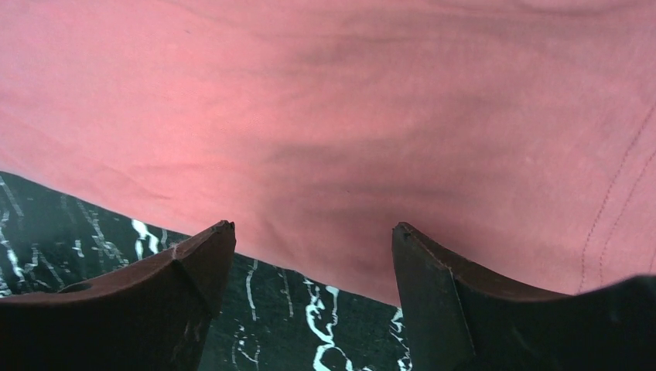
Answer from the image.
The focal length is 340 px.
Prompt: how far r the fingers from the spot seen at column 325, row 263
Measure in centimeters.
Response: 4.3

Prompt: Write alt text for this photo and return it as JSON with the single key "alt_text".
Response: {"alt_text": "Pink fabric spread over a dark marble-patterned surface, seen from above two black gripper fingers"}

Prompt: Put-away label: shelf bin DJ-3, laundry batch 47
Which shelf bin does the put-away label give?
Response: DJ-3

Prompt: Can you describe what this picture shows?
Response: A piece of pink cloth with a line of double stitching lies on a dark green, white-veined surface that looks like marble, with two black gripper fingers at the bottom of the view.

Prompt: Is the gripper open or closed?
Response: It is open.

